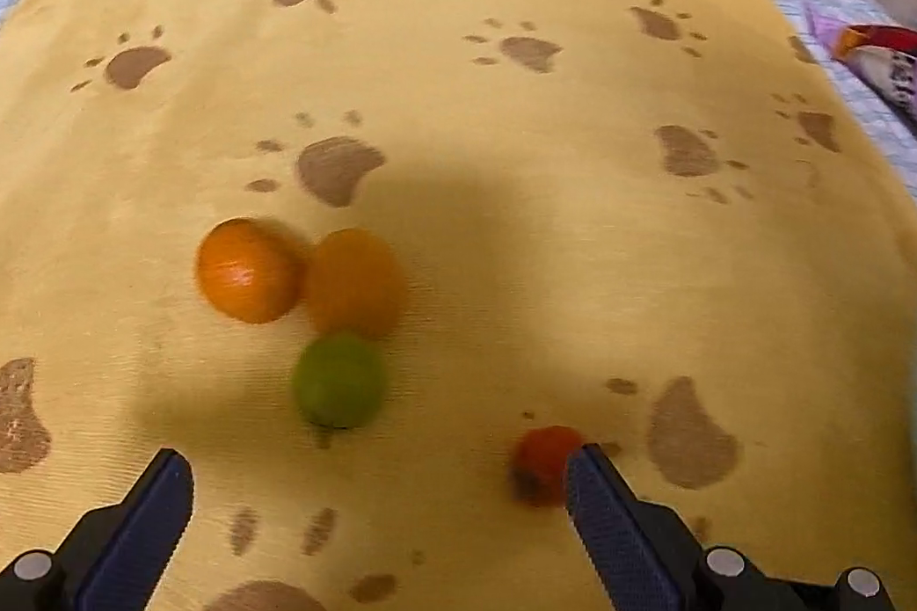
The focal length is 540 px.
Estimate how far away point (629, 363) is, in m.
0.188
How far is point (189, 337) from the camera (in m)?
0.182
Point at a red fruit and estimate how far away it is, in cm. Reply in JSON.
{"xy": [542, 454], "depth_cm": 15.5}
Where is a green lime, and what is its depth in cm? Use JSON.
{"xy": [338, 378], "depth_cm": 15.9}
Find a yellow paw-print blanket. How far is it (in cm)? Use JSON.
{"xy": [655, 243], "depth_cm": 21.9}
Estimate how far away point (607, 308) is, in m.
0.201
